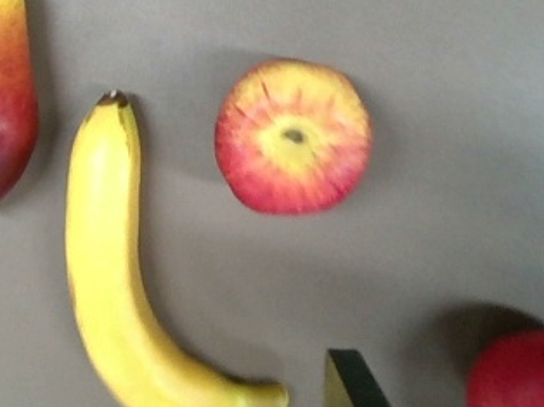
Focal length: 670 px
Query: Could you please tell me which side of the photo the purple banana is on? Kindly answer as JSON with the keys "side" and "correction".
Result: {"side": "left", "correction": "The banana is yellow, not purple."}
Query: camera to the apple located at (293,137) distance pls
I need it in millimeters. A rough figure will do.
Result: Along the camera's viewing axis, the apple located at (293,137) is 292mm out.
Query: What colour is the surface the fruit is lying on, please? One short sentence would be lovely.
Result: The surface is grey.
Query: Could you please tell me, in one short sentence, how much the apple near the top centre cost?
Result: I'm sorry, but the photo can't tell me what the apple cost.
